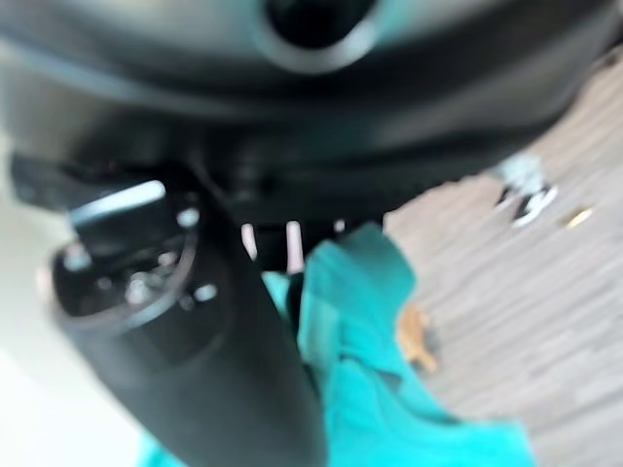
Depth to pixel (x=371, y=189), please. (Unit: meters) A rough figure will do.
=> It's roughly 0.07 m from the lens.
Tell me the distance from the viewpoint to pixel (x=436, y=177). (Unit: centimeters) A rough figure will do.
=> Around 7 cm.
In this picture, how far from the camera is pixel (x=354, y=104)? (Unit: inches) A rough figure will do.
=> Around 2 in.
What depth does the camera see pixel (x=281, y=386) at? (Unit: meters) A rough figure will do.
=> Pixel (x=281, y=386) sits about 0.06 m away.
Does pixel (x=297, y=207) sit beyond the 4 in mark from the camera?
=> No.
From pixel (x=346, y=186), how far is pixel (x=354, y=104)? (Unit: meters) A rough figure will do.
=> approx 0.02 m
